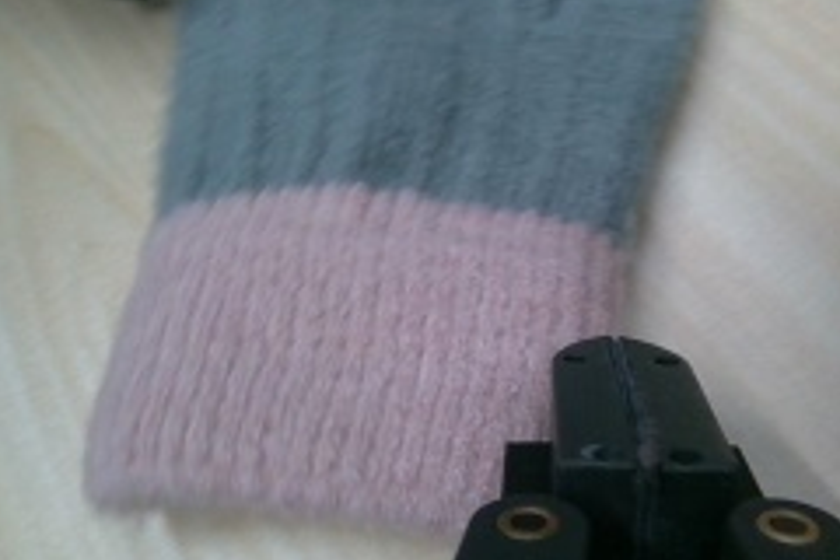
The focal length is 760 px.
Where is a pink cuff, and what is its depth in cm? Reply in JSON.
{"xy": [358, 344], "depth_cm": 12.8}
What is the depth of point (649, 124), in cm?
13.9
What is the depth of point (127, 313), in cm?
13.9
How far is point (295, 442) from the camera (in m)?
0.12
